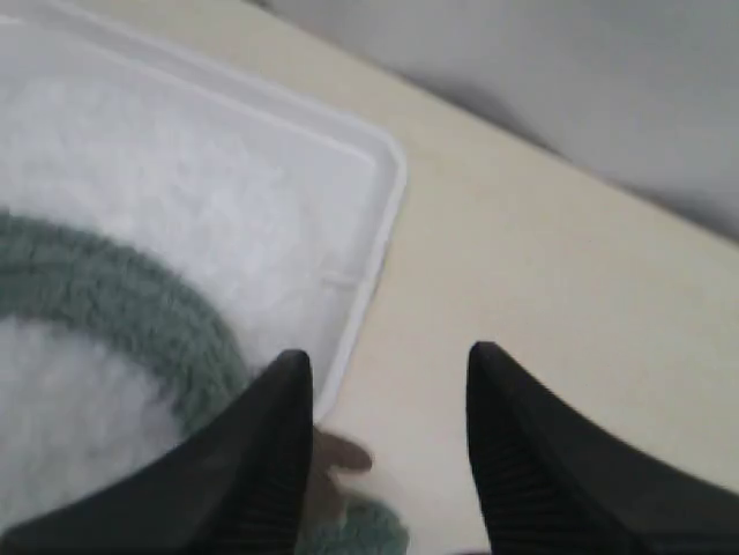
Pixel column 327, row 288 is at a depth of 32 cm.
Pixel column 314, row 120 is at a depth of 36 cm.
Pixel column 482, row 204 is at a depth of 36 cm.
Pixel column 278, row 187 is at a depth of 33 cm.
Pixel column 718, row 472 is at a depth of 32 cm.
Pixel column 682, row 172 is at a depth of 37 cm.
